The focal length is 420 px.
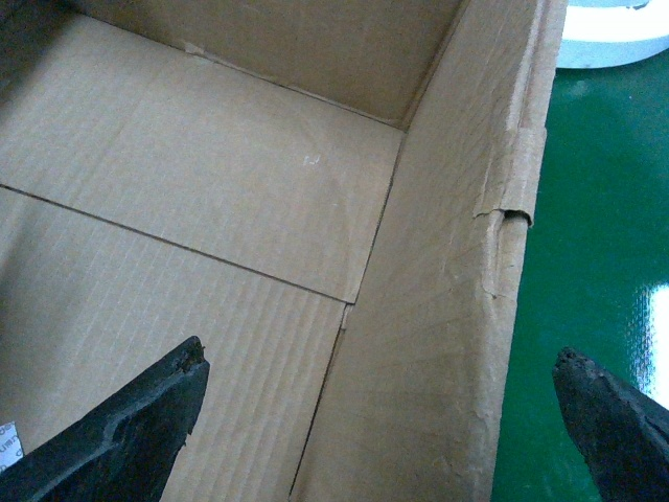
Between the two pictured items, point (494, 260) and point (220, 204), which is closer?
point (494, 260)

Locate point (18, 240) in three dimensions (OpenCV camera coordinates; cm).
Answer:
(-19.1, -1.2, 24.9)

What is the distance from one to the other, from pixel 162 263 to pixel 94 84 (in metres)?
0.144

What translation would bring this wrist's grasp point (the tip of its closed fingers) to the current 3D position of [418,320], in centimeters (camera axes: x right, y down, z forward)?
(1.4, -0.4, 2.6)

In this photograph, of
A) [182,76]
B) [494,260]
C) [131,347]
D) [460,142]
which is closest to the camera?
[494,260]

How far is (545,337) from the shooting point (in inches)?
11.90

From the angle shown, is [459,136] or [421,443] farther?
[459,136]

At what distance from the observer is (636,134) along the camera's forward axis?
1.262 ft

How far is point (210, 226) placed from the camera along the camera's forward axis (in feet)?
0.894

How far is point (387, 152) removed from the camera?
1.042ft

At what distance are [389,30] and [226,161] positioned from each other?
5.31 inches

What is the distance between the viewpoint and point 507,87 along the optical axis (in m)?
0.117

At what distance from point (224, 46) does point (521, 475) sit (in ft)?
1.166

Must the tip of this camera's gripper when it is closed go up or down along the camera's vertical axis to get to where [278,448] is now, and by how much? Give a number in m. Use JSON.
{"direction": "down", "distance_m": 0.084}

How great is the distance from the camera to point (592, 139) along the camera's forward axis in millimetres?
373

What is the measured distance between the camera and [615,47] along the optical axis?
372mm

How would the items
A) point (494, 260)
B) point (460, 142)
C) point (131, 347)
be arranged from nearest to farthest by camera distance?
point (494, 260), point (460, 142), point (131, 347)

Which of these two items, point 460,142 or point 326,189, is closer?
point 460,142

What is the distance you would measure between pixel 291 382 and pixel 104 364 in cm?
10.5

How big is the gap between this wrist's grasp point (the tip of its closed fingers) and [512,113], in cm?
7.0

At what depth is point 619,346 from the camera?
12.22 inches

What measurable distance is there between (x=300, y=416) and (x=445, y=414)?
0.173 meters

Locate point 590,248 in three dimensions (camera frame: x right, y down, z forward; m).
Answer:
(0.200, -0.009, 0.335)

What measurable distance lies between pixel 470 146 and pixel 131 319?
21.2 cm

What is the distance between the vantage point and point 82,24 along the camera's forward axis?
1.010 ft

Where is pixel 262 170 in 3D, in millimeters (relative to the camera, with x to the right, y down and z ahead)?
(-54, -62, 294)

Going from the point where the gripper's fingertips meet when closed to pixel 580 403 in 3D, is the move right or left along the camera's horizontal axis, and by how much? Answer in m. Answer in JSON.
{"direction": "right", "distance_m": 0.043}
